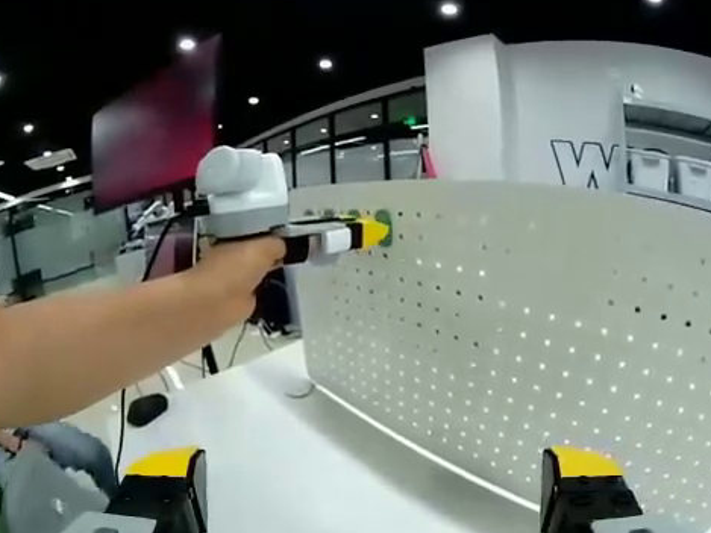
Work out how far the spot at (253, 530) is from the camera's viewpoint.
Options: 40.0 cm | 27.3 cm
27.3 cm
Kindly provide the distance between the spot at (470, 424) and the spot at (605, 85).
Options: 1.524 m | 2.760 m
2.760 m
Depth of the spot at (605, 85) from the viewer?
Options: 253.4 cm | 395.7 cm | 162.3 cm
162.3 cm
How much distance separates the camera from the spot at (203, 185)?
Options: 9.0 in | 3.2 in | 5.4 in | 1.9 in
9.0 in
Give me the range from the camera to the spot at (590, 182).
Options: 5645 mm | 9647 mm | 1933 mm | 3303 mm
1933 mm
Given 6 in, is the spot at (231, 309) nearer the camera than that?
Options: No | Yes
No
